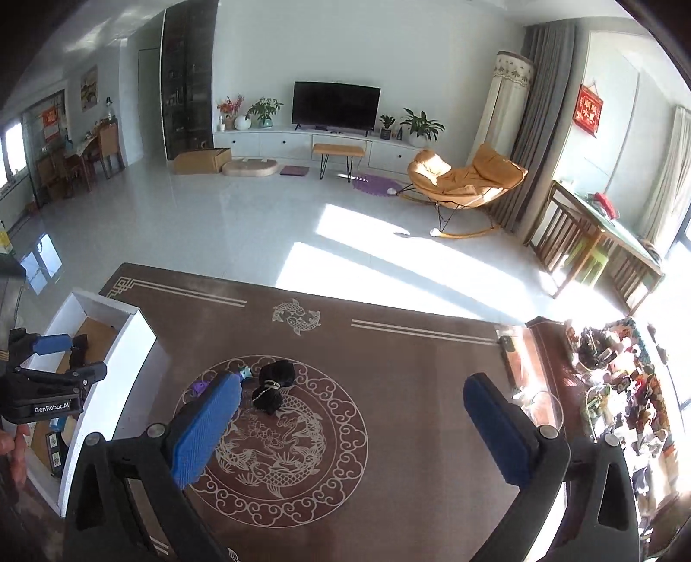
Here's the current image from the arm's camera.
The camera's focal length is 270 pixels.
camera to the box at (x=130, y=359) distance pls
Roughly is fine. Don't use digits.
Forty centimetres
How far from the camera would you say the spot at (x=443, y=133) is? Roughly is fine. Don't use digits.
Two hundred twenty-eight centimetres
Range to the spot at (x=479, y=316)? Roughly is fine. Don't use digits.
One hundred thirty-eight centimetres
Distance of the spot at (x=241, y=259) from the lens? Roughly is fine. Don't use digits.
One hundred forty-seven centimetres
